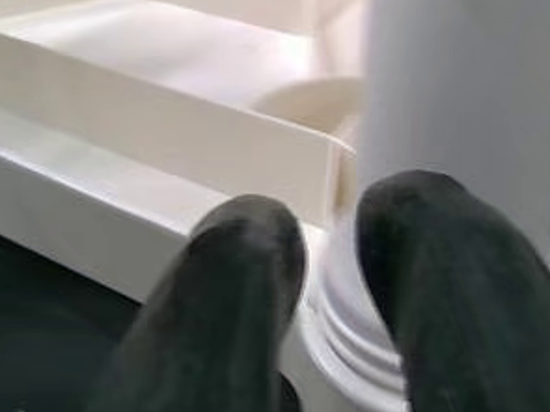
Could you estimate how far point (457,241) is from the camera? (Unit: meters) 0.080
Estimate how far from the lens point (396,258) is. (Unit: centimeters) 9.0
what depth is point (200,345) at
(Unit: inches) 2.6
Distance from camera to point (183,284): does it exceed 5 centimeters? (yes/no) yes
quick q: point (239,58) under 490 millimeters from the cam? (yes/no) yes
